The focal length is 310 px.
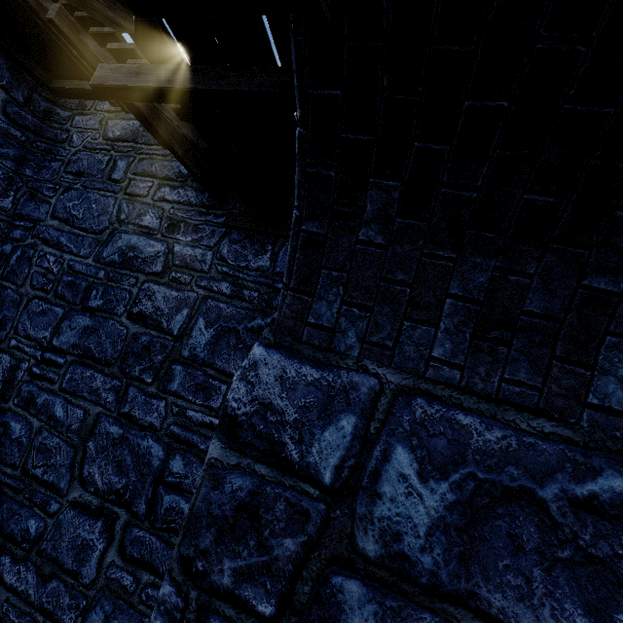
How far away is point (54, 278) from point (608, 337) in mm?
5978

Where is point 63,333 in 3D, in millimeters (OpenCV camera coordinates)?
(-3374, 298, 4242)

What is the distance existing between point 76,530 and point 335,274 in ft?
13.9

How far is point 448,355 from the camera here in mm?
1565

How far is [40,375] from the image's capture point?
416cm

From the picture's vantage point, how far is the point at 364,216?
163 cm

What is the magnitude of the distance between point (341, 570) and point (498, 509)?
2.53 feet

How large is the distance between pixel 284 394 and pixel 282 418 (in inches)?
4.8

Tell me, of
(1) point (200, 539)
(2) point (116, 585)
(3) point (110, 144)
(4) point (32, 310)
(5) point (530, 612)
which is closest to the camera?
(5) point (530, 612)

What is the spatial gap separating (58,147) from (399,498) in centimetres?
703

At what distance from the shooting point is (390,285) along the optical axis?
5.44 feet

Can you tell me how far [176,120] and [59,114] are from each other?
4.60m

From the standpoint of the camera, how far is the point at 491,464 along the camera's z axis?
4.68ft

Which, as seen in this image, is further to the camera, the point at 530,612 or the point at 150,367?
the point at 150,367

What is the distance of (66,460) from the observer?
3754 mm

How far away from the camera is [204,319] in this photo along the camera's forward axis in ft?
12.5

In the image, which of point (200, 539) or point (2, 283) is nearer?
point (200, 539)

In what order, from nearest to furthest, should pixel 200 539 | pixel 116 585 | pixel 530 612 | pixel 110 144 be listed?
pixel 530 612 → pixel 200 539 → pixel 116 585 → pixel 110 144

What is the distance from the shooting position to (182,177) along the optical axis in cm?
445

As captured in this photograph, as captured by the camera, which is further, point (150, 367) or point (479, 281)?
point (150, 367)

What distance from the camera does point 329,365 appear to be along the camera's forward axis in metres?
1.71

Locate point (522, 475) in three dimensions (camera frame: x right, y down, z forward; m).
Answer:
(0.94, 0.73, 1.39)

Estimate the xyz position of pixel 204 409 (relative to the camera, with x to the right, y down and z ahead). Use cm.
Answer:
(-120, 111, 352)
